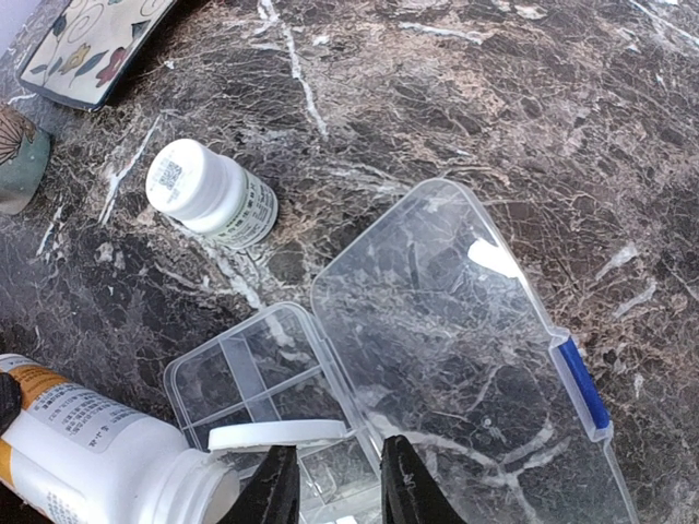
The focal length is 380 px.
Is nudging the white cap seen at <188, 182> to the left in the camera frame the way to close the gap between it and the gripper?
No
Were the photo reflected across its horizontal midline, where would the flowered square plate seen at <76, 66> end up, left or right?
Left
